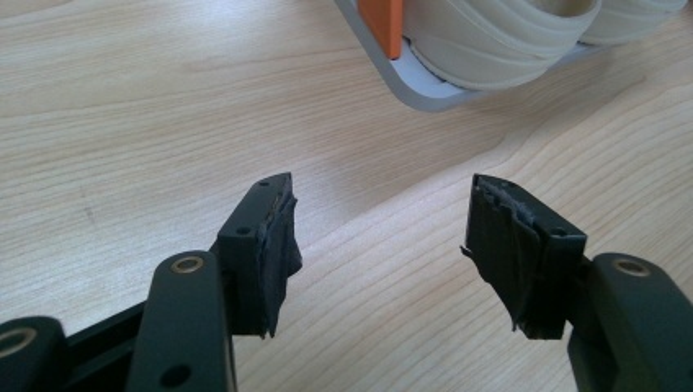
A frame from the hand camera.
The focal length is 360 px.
Euclidean distance the point at column 567, row 164 to the point at column 192, row 118 (millimeters) = 211
Euclidean distance the point at column 581, row 20 to the point at column 309, row 356 (millimeters) = 190
Euclidean distance the point at column 654, row 371 to the point at column 541, row 182 (millimeters) = 174
closer: the point at column 567, row 164 or the point at column 581, row 20 = point at column 581, row 20
more distant of the point at column 437, row 131 / the point at column 309, row 356 = point at column 437, row 131
the point at column 541, row 182 distance from viewpoint (millimeters) = 201
the point at column 654, row 371/the point at column 192, row 118 closer to camera = point at column 654, row 371
